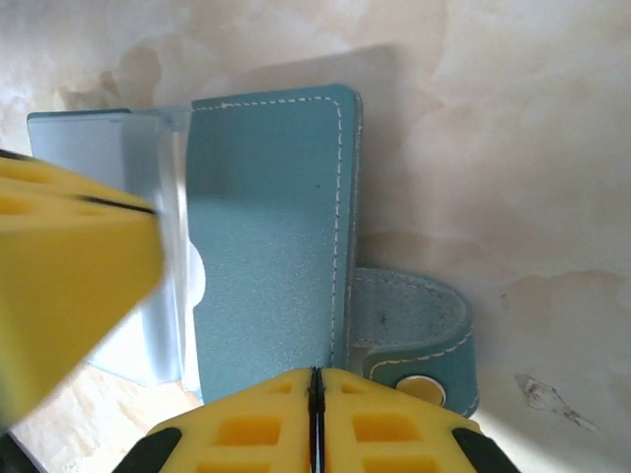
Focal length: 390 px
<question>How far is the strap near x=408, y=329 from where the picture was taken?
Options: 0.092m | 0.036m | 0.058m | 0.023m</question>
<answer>0.092m</answer>
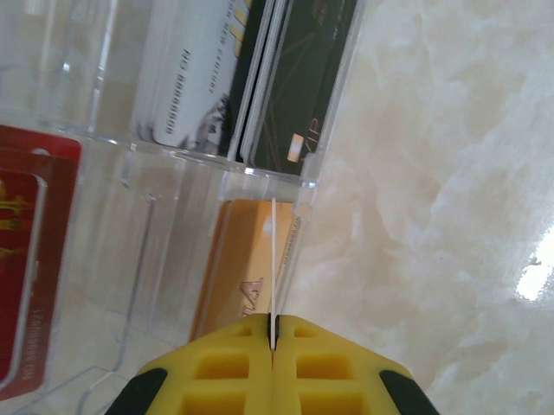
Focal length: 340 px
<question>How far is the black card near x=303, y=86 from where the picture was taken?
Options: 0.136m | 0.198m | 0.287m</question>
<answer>0.136m</answer>
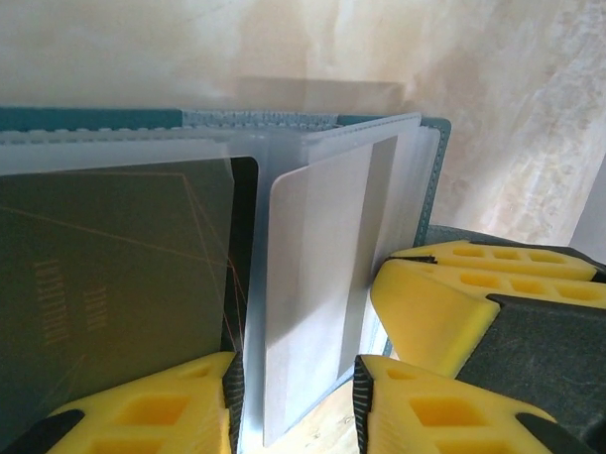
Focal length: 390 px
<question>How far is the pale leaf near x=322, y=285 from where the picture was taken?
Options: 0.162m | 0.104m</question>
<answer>0.104m</answer>
